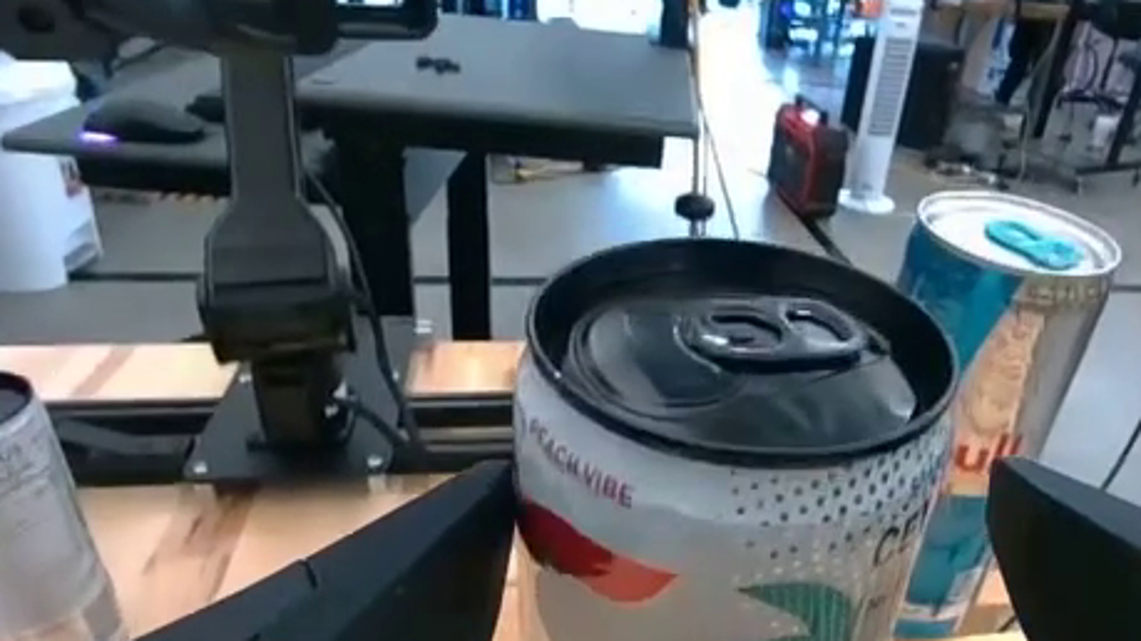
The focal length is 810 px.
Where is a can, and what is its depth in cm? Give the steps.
Position in the image: (737, 378)
Opposite edges: (520, 515), (925, 515)
Apparent size = 925 - 520 = 405 px
Actual size: about 4.9 cm
Distance from the camera = focal length * actual size / apparent size = 810 * 4.9 / 405 = 9.8 cm
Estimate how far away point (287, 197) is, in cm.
47.8
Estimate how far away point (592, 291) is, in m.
0.111
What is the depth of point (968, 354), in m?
0.205
